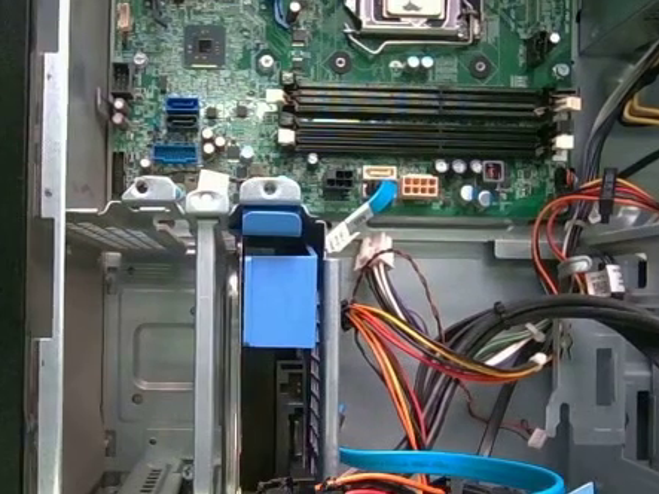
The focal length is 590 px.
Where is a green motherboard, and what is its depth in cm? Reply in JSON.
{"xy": [335, 58], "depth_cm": 30.7}
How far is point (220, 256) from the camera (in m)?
0.174
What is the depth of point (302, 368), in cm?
17.1
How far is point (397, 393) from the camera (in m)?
0.245
